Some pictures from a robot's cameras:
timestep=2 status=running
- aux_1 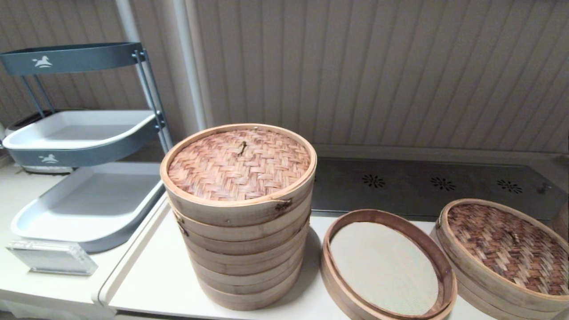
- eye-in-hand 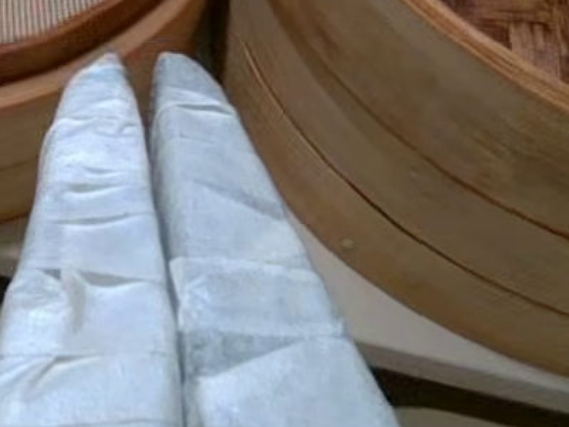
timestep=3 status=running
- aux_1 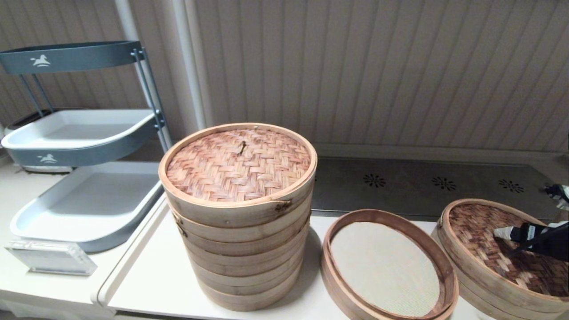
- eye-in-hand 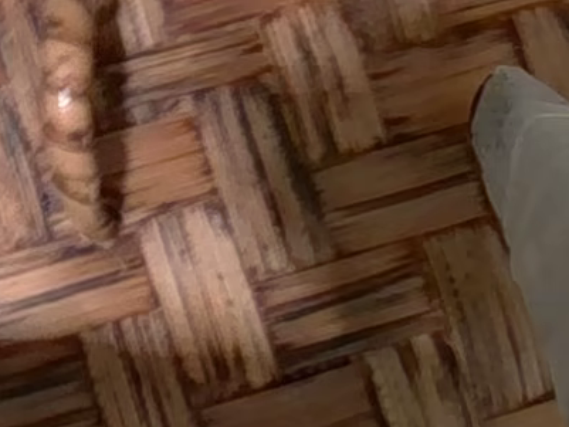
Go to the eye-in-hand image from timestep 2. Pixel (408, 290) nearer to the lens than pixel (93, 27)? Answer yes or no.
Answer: no
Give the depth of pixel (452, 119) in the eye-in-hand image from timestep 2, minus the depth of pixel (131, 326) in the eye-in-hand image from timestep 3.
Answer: 13.8 cm
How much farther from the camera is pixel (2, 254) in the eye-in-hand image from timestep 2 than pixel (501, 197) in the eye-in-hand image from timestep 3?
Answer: 17.5 cm
